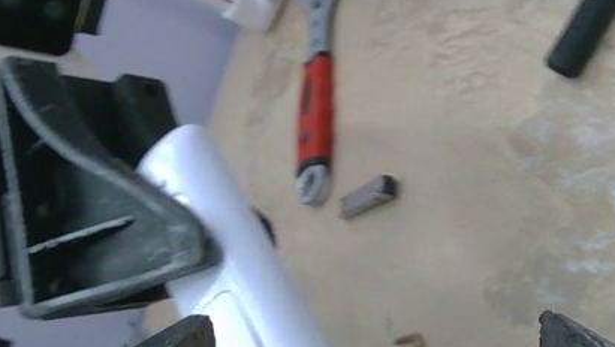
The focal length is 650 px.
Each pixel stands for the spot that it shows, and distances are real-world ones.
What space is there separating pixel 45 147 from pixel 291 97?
0.355 m

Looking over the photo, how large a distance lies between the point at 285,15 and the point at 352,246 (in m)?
0.310

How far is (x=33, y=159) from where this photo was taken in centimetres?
26.0

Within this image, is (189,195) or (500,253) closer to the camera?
(189,195)

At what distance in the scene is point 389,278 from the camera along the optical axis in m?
0.399

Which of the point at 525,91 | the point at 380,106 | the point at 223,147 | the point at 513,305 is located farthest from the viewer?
the point at 223,147

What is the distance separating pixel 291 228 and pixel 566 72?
274mm

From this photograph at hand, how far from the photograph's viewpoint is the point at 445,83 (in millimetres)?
410

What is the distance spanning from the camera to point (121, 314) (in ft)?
2.585

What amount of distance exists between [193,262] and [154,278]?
0.061ft

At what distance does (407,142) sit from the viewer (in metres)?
0.425

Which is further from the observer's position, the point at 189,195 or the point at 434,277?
the point at 434,277

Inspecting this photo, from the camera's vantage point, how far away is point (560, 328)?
12.5 centimetres

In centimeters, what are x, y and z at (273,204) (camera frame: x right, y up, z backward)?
(-2.8, -2.7, -56.8)

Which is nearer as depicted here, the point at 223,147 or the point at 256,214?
the point at 256,214

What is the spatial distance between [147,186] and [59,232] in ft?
0.163

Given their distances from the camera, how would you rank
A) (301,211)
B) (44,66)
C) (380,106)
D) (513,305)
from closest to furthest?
(44,66) → (513,305) → (380,106) → (301,211)

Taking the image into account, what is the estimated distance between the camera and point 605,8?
30.2 cm

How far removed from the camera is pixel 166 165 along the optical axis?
0.237 m

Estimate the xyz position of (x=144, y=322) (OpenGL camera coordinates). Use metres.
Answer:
(-0.187, -0.174, -0.769)

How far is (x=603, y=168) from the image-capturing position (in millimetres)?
288

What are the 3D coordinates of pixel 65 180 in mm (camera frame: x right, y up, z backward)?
(-92, -3, -260)

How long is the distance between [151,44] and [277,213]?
30.9 centimetres
